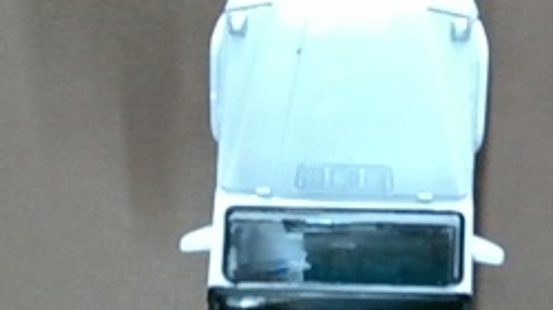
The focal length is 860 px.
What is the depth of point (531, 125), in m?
0.18
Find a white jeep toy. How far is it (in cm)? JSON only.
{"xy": [346, 297], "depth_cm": 13.9}
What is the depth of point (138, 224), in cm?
18.8
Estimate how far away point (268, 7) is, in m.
0.15
